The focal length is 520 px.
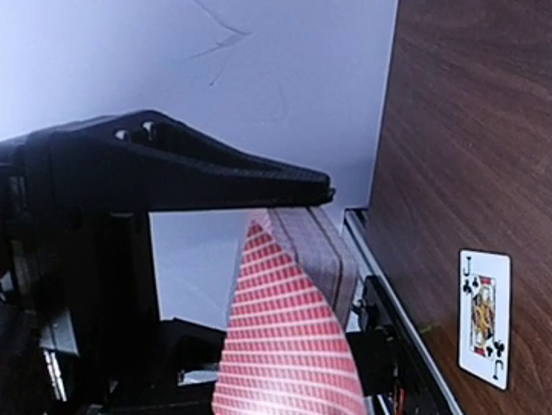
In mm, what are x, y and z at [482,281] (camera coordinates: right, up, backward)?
(138, -51, -328)

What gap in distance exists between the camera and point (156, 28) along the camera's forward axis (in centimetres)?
50.7

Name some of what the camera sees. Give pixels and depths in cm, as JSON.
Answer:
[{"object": "card", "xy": [295, 365], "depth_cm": 10.2}]

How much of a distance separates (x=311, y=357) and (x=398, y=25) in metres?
0.430

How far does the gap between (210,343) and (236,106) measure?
393mm

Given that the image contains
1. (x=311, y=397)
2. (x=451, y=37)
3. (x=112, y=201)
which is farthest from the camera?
(x=451, y=37)

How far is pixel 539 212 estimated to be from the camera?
26.7 cm

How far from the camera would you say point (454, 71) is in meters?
0.360

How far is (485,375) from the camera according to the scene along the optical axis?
32.2 cm

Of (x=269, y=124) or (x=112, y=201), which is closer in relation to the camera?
(x=112, y=201)

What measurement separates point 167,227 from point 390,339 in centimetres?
29.8

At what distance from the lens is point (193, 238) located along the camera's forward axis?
627mm

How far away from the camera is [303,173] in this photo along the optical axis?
0.155 meters

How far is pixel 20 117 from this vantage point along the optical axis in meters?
0.538

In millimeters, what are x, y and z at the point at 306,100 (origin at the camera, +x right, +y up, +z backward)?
(33, 116, -556)

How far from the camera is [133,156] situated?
13.8cm

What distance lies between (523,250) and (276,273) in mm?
220

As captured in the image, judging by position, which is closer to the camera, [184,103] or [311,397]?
[311,397]
